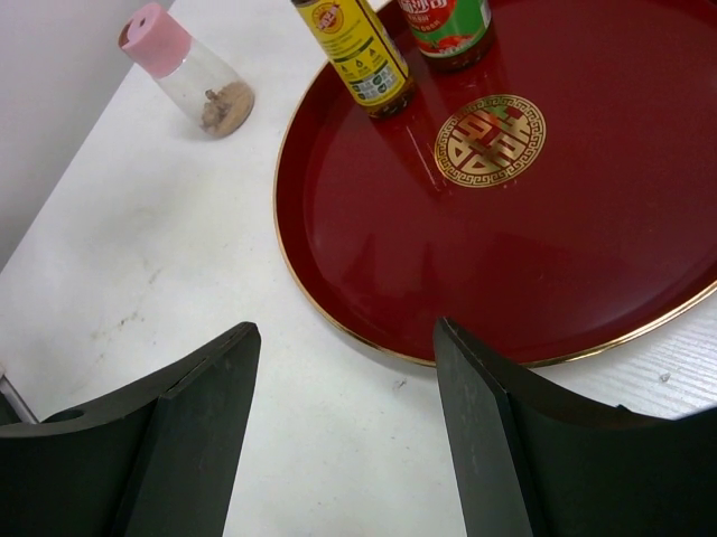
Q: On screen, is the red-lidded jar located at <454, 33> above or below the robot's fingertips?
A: above
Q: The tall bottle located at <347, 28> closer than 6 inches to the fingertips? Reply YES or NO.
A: NO
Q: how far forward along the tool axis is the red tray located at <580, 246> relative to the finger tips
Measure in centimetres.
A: 7.7 centimetres
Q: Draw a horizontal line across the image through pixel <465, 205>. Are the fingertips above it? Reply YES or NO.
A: NO
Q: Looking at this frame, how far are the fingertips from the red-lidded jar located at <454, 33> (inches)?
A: 9.0 inches
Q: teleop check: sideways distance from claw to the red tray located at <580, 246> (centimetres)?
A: right by 12.2 centimetres
